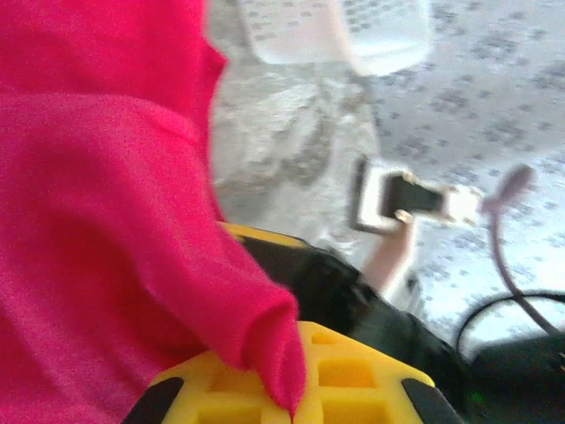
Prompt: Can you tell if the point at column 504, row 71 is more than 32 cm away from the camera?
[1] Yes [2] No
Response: 1

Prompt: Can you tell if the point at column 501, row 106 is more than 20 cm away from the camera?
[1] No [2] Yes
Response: 2

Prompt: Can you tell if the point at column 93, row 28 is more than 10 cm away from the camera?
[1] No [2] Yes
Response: 2

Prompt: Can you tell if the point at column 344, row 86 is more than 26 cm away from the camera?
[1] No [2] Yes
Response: 2

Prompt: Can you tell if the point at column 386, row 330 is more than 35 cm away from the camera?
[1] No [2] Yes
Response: 1

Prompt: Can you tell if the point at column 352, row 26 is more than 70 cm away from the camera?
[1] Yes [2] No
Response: 2

